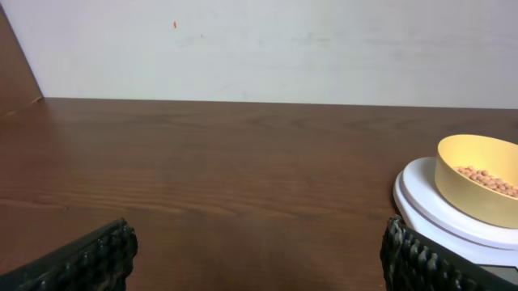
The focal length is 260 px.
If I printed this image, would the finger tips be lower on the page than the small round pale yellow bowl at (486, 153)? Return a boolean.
True
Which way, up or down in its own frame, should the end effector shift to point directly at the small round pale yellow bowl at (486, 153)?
Down
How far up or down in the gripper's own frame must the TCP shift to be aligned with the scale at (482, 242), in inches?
Down by 5.0 inches
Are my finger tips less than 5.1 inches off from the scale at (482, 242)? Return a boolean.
False
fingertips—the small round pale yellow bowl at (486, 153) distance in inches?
13.9 inches
